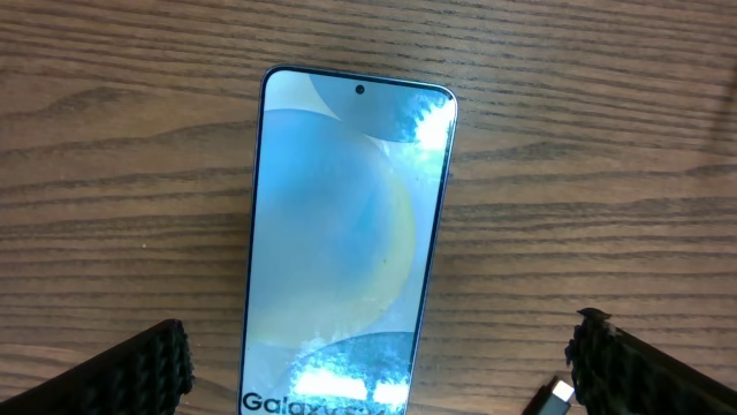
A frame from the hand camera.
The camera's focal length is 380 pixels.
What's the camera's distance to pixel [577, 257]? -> It's 6.3 inches away.
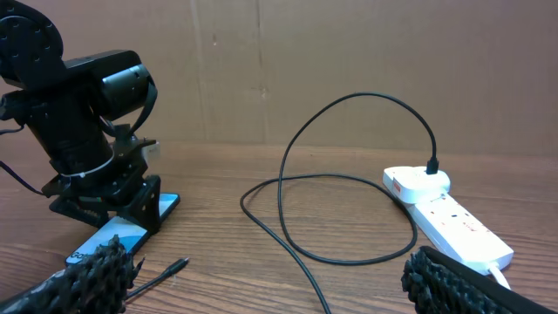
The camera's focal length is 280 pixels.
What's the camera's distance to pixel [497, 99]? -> It's 20.7 inches away.
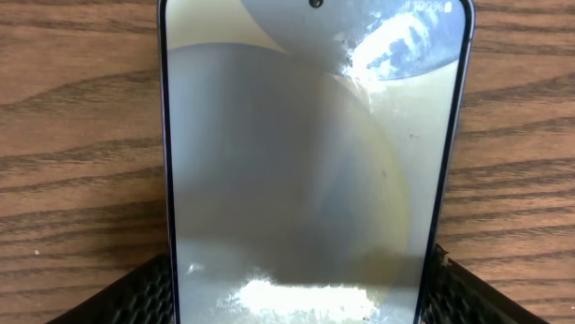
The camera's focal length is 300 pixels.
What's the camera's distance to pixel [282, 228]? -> It's 3.2 inches away.
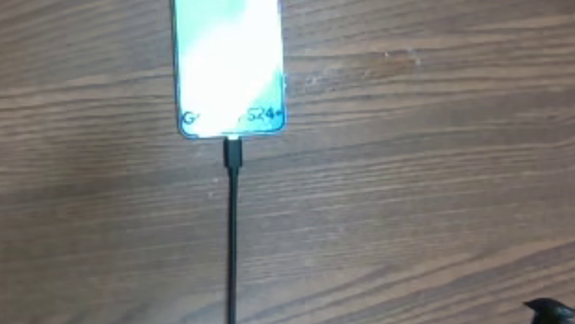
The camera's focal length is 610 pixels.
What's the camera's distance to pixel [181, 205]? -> It's 16.9 inches away.
